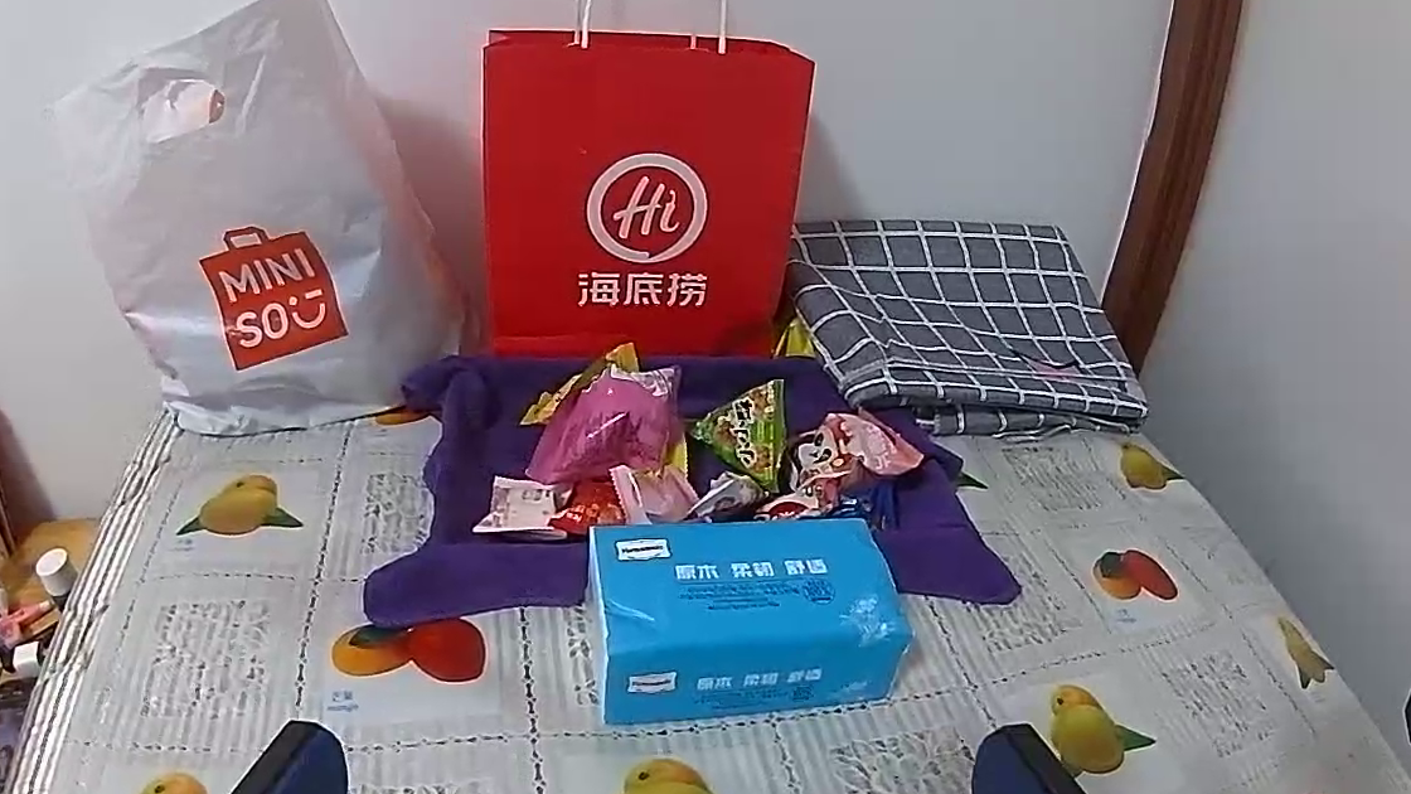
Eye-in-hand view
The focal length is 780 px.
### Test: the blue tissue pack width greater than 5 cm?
yes

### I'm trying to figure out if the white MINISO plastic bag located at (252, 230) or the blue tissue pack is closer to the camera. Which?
It looks like the blue tissue pack is nearer.

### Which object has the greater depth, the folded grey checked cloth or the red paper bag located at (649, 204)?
It's the folded grey checked cloth.

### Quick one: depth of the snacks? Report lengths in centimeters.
Depth: 50.7 cm.

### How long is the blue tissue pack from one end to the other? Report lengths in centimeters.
About 15.1 cm.

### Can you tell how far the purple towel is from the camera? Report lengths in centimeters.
About 41.3 cm from the camera.

